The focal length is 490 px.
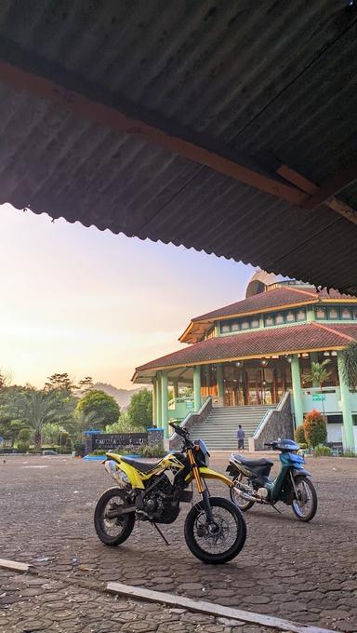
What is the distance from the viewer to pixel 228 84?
301 centimetres

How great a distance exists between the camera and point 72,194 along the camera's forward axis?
3805mm

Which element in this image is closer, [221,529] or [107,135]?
[107,135]

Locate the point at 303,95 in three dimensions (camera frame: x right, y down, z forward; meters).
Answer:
(0.81, -1.42, 3.15)

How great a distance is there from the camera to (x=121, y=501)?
5566mm

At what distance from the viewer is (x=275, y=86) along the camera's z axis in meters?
3.04

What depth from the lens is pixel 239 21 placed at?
258 cm

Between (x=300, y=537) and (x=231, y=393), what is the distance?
3307 cm

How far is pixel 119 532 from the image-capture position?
5.48 meters

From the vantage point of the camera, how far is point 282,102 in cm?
320

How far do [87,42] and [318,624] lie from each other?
380cm

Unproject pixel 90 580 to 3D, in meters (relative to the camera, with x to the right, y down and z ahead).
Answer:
(-0.74, 2.22, 4.12)

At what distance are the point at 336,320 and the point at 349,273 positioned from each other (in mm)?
29780

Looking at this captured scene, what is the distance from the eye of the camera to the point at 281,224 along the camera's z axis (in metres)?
4.55

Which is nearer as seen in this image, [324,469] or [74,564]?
[74,564]

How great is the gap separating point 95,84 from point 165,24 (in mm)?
567

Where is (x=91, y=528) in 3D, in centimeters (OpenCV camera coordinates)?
(-116, 283, 652)

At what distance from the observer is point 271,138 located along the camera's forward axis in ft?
11.5

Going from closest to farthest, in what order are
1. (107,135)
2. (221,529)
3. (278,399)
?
(107,135) < (221,529) < (278,399)

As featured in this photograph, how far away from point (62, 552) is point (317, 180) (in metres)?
4.44

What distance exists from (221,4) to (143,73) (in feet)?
2.00

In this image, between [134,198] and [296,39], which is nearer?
[296,39]

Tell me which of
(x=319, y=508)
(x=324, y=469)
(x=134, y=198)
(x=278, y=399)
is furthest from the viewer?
(x=278, y=399)
